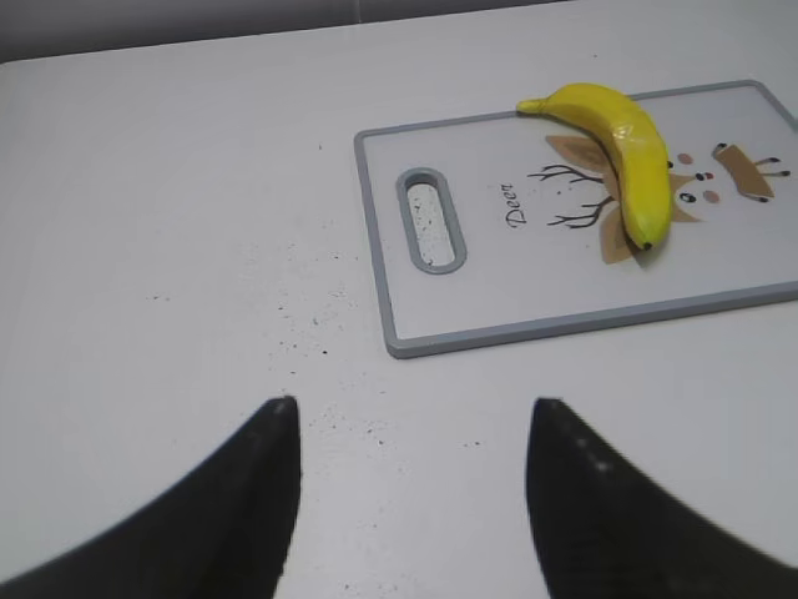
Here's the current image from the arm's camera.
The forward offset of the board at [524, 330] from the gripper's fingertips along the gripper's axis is 26 cm.
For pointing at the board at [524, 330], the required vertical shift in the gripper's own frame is down.
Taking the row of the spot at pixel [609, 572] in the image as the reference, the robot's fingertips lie above it.
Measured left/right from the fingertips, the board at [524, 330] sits 8 cm to the right.
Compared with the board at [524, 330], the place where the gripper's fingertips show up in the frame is lower.
